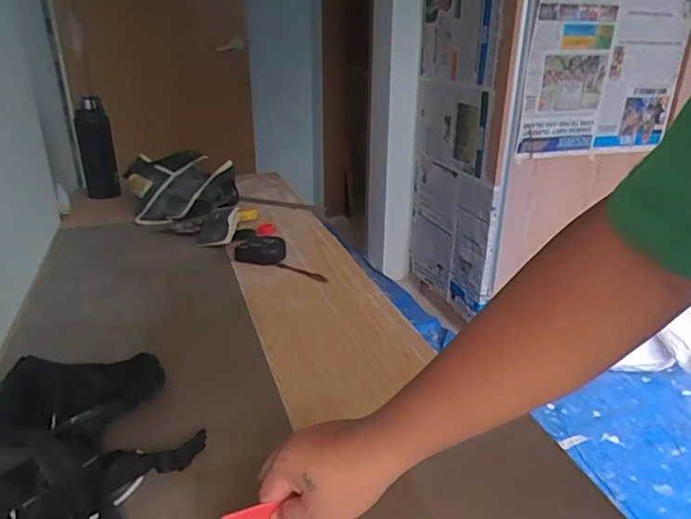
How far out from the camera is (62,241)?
1178 millimetres

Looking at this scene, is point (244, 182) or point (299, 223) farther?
point (244, 182)

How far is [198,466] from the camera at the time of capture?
571 millimetres

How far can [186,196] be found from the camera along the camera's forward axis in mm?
1277

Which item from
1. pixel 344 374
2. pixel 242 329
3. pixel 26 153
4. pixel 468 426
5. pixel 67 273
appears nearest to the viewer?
pixel 468 426

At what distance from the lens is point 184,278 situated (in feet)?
3.33

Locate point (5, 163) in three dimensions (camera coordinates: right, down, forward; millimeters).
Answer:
(-828, -232, 1278)

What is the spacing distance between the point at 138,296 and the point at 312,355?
0.37 meters

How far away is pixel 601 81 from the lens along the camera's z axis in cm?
168.7

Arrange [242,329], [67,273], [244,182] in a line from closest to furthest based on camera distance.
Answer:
1. [242,329]
2. [67,273]
3. [244,182]

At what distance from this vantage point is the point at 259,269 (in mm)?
1042

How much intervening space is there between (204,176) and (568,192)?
124.7 centimetres

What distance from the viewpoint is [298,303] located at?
0.91 m

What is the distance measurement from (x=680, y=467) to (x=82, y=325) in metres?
1.49

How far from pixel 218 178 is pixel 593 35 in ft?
4.00

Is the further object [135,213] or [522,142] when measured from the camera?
[522,142]

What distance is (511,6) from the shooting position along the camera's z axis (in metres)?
1.49

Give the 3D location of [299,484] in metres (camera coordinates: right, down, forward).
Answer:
(-0.035, 0.171, 0.399)

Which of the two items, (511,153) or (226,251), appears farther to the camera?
(511,153)

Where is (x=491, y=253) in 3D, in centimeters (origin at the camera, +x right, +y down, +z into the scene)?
(49.0, -2.0, 175.9)

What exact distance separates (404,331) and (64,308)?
56.9 cm

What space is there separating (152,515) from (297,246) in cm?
68.9

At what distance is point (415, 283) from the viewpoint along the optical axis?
7.517ft
